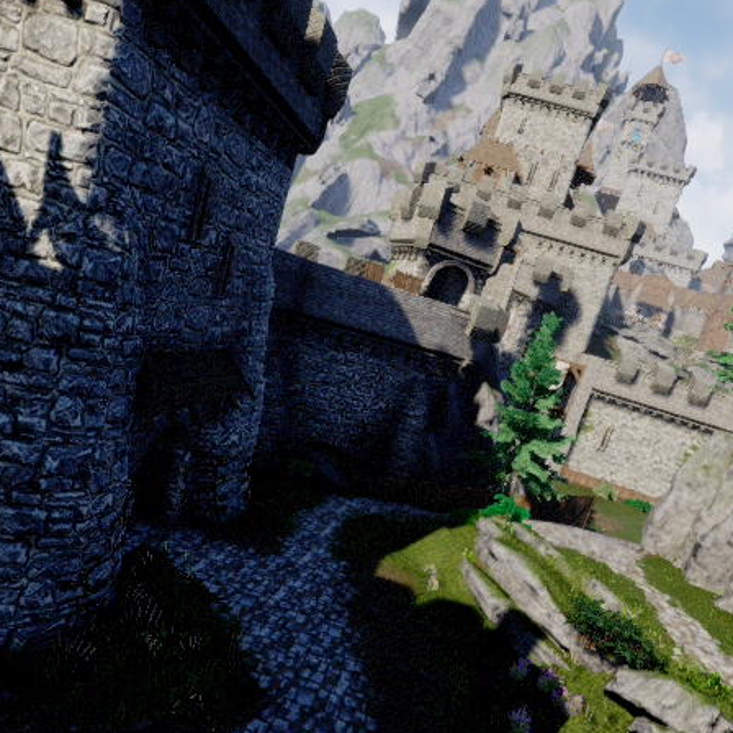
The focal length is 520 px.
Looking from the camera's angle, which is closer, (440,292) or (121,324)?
(121,324)

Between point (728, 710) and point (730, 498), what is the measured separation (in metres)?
11.9

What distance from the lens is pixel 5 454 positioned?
425 inches

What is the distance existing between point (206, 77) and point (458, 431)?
21.9 metres

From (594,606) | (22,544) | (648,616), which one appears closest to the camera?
(22,544)

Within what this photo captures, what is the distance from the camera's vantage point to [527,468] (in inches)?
991

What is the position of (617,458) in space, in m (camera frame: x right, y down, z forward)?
(21.82, 8.12, 44.08)

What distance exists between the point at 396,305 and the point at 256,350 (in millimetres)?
10248

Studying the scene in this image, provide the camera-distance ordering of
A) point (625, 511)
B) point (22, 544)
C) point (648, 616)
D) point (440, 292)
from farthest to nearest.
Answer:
point (625, 511), point (440, 292), point (648, 616), point (22, 544)

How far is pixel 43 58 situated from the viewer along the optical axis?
1085cm

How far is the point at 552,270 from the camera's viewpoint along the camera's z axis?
4631cm

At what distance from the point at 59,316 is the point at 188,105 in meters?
5.90

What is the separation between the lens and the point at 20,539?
1107cm

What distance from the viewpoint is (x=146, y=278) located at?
13.3 meters

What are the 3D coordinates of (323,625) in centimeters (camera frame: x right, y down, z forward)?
(-126, 765, 1482)

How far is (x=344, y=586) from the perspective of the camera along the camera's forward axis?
1735 centimetres

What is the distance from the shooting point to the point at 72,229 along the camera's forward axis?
10979mm

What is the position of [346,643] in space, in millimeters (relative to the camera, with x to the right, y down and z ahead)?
(-568, 7911, 14273)

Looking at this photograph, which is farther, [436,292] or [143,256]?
[436,292]

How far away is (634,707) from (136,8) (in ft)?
62.9

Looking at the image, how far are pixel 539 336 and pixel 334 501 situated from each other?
512 inches

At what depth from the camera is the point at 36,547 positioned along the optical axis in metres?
11.2

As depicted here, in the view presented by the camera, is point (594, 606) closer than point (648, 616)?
Yes
